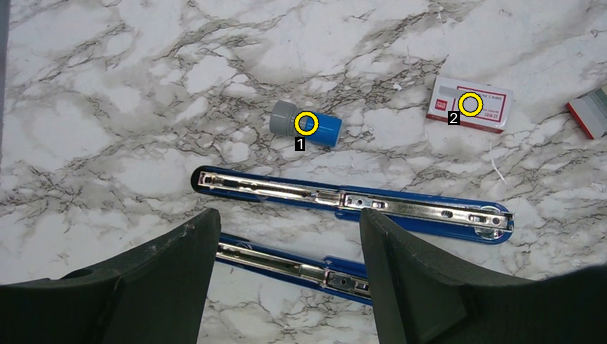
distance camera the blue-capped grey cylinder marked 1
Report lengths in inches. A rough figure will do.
11
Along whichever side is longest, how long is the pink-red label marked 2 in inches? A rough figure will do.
3
